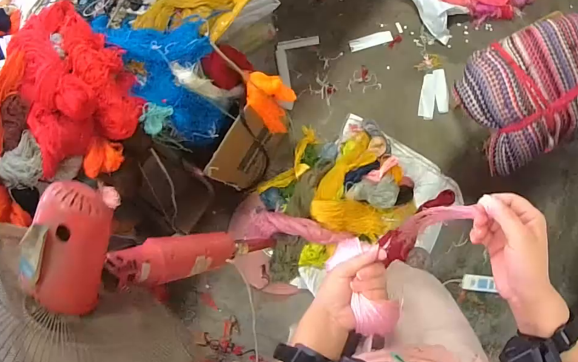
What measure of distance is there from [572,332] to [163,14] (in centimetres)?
93.6

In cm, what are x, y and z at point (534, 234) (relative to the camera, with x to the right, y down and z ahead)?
(21.4, 5.6, 27.9)

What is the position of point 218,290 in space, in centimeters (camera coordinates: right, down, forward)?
(-26.4, 39.8, 130.5)

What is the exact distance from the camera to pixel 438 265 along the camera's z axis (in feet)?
3.78

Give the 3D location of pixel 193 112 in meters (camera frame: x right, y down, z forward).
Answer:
(-0.233, -0.157, 0.873)

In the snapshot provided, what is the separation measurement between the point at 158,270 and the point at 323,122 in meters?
0.89

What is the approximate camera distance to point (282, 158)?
1.40m

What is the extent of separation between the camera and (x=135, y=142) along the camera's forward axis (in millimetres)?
1035

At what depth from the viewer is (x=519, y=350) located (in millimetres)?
253

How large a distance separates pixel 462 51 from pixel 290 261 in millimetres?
973

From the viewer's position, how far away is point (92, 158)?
27.69 inches

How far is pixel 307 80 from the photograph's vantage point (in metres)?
1.34

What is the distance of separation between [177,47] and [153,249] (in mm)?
442

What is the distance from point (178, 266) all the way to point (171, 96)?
1.271 ft

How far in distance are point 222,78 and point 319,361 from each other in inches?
34.47

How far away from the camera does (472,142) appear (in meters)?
1.19

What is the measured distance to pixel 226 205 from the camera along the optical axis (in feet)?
4.42

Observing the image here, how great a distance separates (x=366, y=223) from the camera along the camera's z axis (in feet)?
3.88
